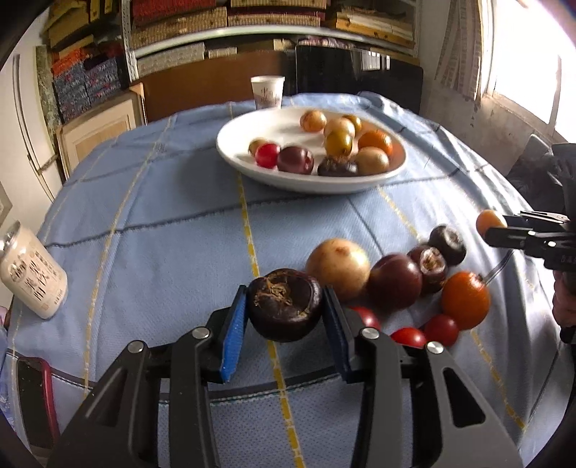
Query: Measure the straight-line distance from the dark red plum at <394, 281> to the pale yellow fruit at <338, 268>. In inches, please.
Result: 1.5 in
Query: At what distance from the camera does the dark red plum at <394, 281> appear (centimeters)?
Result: 12.7 cm
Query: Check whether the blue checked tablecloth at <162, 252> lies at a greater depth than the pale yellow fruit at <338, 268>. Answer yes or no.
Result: Yes
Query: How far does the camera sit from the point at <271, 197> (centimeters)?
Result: 22.7 cm
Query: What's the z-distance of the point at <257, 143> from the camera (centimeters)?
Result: 25.2 cm
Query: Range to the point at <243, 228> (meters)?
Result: 0.199 m
